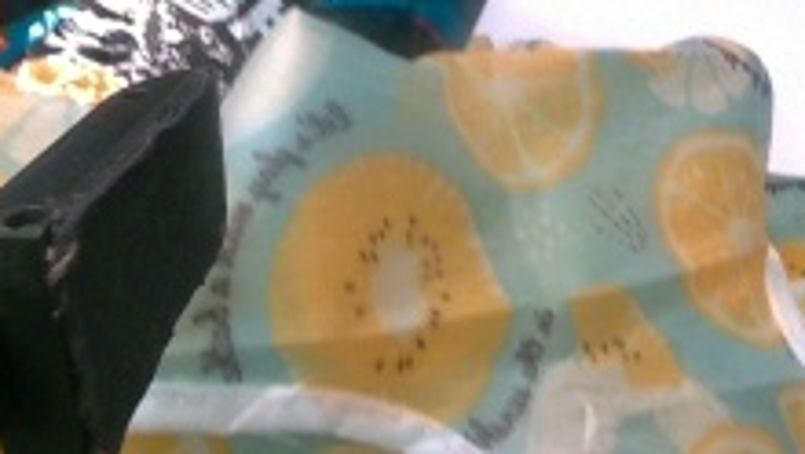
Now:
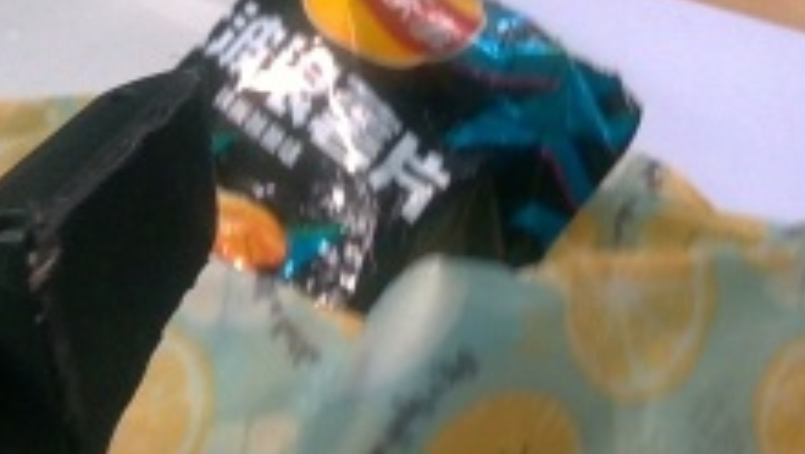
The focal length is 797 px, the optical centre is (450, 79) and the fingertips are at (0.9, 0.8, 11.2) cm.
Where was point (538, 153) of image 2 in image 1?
[412, 18]
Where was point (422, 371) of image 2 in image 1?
[287, 123]
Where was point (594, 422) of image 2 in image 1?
[488, 206]
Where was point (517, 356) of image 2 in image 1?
[394, 114]
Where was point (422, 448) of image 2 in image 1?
[295, 202]
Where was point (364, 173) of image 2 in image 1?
[223, 23]
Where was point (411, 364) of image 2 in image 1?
[273, 116]
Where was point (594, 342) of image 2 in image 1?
[481, 132]
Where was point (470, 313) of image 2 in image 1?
[336, 67]
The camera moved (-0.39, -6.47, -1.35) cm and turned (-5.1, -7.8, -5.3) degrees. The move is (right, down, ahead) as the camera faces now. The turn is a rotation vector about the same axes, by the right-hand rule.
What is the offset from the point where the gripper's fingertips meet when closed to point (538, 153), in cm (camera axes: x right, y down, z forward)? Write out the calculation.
Same point in image 1: (412, 18)
Lens distortion: small
Corrected for the turn = (412, 18) rotated by (5.1, 7.8, 5.3) degrees = (530, -53)
Shift in y = -53 − 153 = -206 px
Pixels from centre = -53 − 79 = -132 px
Depth = (focal length × move down − pixels from centre × move ahead) / shift = (797 × (-6.47) − (-132) × (-1.35)) / (-206) = (-5156.59 − 178.2) / (-206) = -5334.79 / (-206) = 25.9 cm
Right of the camera = (x − centre x) × depth / focal length = (538 − 450) × 25.9 / 797 = 2.9 cm
Down from the camera = (y − centre y) × depth / focal length = (153 − 79) × 25.9 / 797 = 2.4 cm
From the fingertips = (right, down, depth) − fingertips = (2.9, 2.4, 25.9) − (0.9, 0.8, 11.2) = (2.0, 1.6, 14.7) cm
If I closed now, would that point be between the fingertips? no
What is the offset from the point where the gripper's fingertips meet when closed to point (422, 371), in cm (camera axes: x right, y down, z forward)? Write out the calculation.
Same point in image 1: (287, 123)
Lens distortion: small
Corrected for the turn = (287, 123) rotated by (5.1, 7.8, 5.3) degrees = (398, 42)
Shift in y = 42 − 371 = -329 px
Pixels from centre = 42 − 79 = -37 px
Depth = (focal length × move down − pixels from centre × move ahead) / shift = (797 × (-6.47) − (-37) × (-1.35)) / (-329) = (-5156.59 − 49.95) / (-329) = -5206.54 / (-329) = 15.8 cm
Right of the camera = (x − centre x) × depth / focal length = (422 − 450) × 15.8 / 797 = -0.6 cm
Down from the camera = (y − centre y) × depth / focal length = (371 − 79) × 15.8 / 797 = 5.8 cm
From the fingertips = (right, down, depth) − fingertips = (-0.6, 5.8, 15.8) − (0.9, 0.8, 11.2) = (-1.5, 5.0, 4.6) cm
If I closed now, would that point be between the fingertips? no
